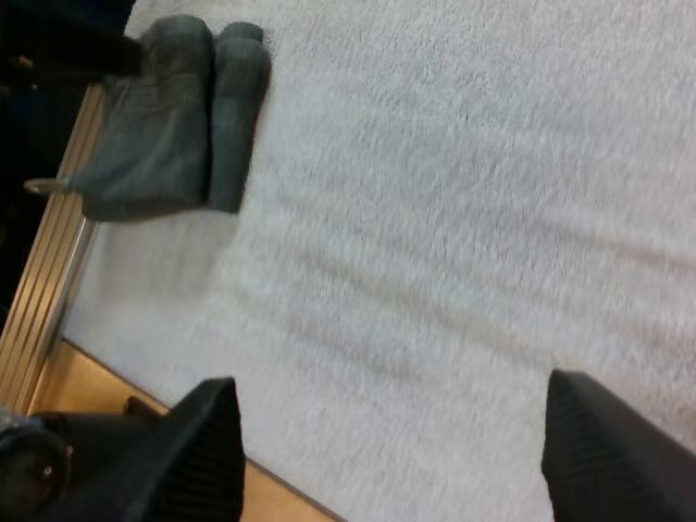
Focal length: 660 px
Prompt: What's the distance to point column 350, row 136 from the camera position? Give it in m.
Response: It's roughly 0.488 m from the lens.

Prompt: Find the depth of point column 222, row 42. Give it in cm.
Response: Roughly 54.6 cm.

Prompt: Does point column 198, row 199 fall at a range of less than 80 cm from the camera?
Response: yes

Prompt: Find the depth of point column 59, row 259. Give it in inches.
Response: I'd estimate 27.1 in.

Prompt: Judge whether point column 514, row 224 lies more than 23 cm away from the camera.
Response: yes

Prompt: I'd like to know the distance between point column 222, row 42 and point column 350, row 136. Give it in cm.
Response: Roughly 14.9 cm.

